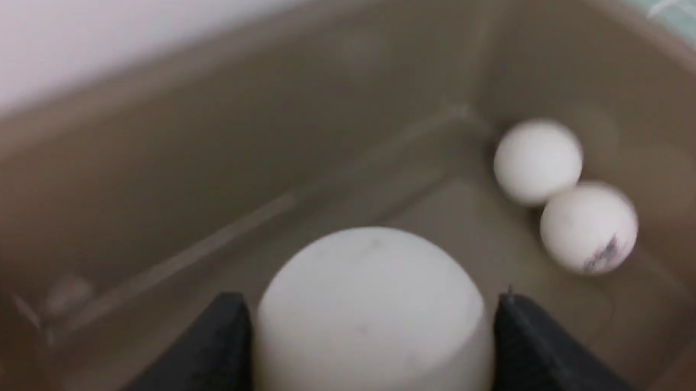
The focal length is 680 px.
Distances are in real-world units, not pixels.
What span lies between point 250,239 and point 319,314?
0.228m

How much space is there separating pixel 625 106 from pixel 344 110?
0.448ft

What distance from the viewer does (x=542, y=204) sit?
0.360 metres

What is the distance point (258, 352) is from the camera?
11.3 centimetres

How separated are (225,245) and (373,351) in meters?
0.232

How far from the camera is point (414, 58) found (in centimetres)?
34.3

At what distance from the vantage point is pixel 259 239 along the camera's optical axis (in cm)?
33.5

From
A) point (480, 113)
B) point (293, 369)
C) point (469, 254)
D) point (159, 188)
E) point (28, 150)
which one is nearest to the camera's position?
point (293, 369)

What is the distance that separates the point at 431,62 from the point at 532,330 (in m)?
0.272

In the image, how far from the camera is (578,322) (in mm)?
326

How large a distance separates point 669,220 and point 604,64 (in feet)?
0.270

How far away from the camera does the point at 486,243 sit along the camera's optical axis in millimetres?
350

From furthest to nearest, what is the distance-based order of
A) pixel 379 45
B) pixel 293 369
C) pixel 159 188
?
pixel 379 45 → pixel 159 188 → pixel 293 369

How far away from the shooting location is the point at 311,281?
0.375 ft

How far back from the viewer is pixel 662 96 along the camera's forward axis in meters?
0.317

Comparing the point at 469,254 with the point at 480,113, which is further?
the point at 480,113

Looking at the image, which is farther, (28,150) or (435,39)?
(435,39)

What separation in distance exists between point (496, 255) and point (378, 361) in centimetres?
25.0

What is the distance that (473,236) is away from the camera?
13.87 inches

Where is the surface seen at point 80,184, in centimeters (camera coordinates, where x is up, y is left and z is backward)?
(0.4, 9.7, -25.0)

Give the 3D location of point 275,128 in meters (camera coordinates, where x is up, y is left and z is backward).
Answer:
(0.030, 0.032, -0.306)

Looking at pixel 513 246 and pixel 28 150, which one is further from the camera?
pixel 513 246

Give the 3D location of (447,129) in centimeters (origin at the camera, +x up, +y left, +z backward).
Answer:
(3.8, -5.8, -39.4)
